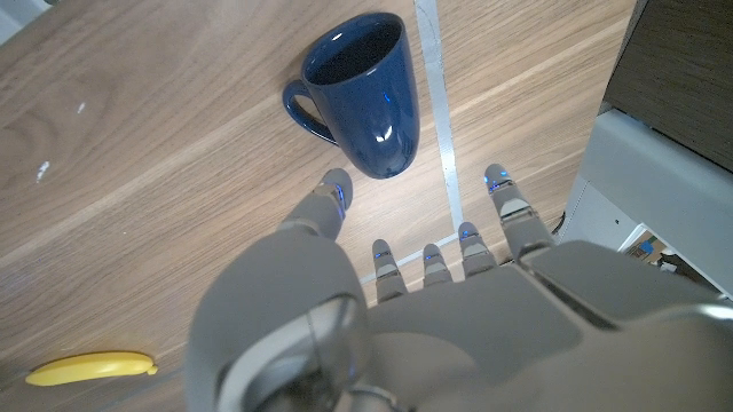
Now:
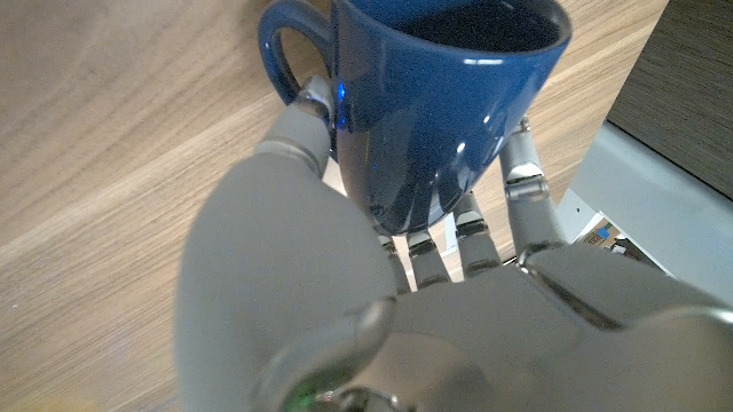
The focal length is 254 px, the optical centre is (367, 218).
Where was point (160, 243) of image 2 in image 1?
[220, 193]
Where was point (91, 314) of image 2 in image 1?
[168, 249]
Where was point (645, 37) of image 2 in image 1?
[622, 30]
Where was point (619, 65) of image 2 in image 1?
[601, 56]
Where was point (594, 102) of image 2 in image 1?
[584, 90]
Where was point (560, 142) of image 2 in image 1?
[556, 129]
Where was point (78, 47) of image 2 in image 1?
[190, 47]
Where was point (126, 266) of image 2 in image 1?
[196, 210]
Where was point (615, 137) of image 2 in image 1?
[660, 145]
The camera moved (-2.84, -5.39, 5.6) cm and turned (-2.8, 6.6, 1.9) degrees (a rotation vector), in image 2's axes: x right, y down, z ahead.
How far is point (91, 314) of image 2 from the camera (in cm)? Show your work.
Match in image 1: (168, 249)
Lens distortion: small, but non-square pixels can throw off triangulation
Depth by eye ≈ 24.7 cm
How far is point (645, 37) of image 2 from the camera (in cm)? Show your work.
Match in image 1: (622, 30)
Lens distortion: small, but non-square pixels can throw off triangulation
Depth by eye ≈ 25.2 cm
